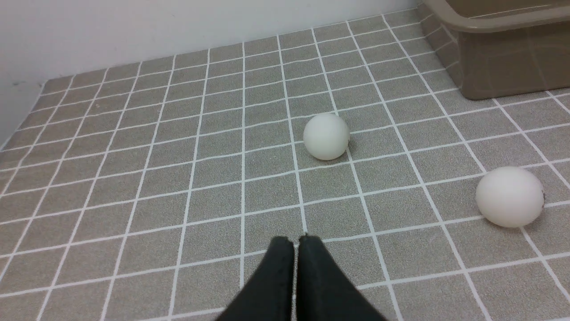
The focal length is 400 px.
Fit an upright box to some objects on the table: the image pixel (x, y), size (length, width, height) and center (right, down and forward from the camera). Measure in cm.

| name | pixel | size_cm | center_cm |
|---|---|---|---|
| white ball | [509, 196] | [3.6, 2.7, 3.6] | [14.8, 2.9, 26.7] |

